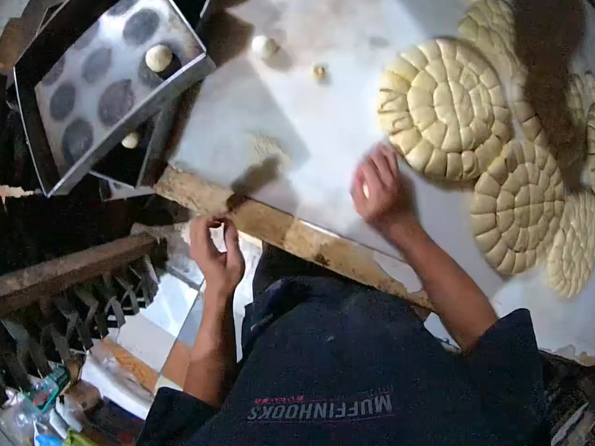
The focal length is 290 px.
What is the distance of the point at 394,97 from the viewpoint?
0.45m

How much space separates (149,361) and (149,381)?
223 mm

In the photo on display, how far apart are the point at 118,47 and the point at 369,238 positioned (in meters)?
0.60

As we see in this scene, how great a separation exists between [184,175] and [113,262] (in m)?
0.94

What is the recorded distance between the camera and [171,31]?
0.40 m

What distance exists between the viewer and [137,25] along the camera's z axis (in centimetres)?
38.7

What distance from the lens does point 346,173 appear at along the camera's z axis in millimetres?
487

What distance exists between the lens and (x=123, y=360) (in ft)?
5.41

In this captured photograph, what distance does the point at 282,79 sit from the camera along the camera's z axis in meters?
0.47

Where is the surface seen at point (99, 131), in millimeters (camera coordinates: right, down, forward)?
(-361, -168, 420)

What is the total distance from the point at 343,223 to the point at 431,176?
0.18 meters

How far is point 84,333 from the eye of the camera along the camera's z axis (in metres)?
0.95

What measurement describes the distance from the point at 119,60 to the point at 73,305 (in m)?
0.95

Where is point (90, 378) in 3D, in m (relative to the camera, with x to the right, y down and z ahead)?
(-1.623, 1.325, 1.638)

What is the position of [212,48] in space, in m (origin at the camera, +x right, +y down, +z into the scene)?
(-0.153, -0.335, 0.458)

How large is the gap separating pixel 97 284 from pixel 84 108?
2.974 feet

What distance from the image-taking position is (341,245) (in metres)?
0.51

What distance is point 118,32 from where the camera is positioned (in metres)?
0.39
